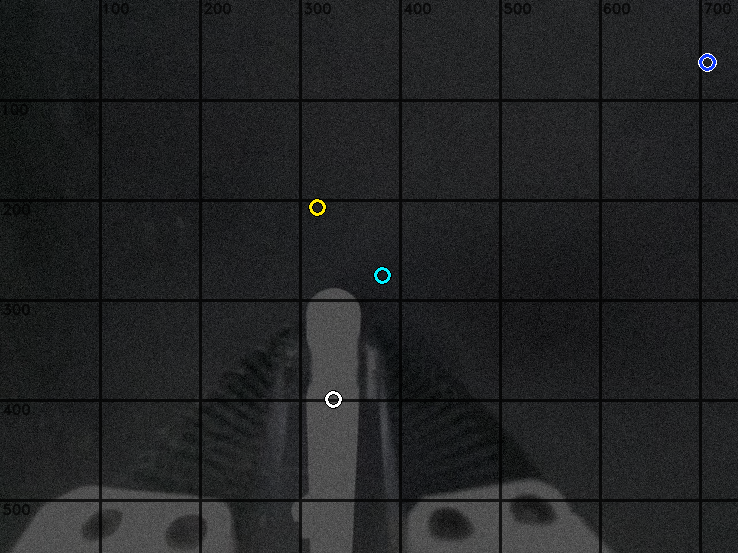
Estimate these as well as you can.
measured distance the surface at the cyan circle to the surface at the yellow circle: 2.2cm
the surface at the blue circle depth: 9.7cm
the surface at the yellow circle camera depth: 11.5cm
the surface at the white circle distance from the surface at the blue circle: 10.5cm
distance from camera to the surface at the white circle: 12.9cm
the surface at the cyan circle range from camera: 12.3cm
